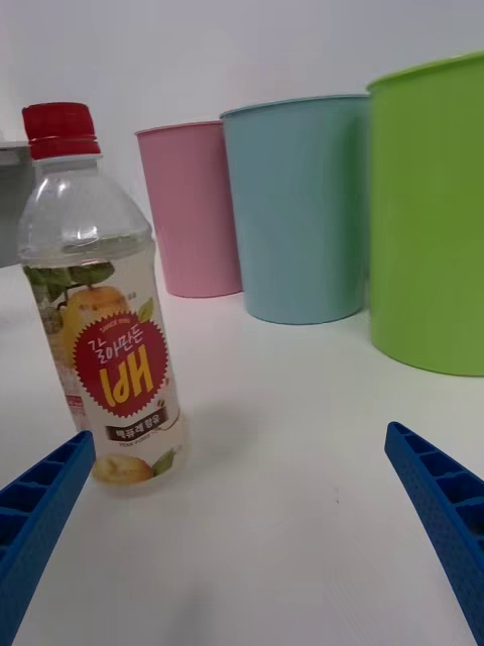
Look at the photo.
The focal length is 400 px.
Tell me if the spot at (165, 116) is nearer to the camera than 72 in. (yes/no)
yes
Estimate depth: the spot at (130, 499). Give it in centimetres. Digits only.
23.4
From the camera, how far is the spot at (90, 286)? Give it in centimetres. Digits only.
18.5
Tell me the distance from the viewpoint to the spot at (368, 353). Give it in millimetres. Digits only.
371
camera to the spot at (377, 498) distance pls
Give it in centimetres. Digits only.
21.7
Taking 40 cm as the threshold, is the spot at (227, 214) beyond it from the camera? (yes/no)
yes
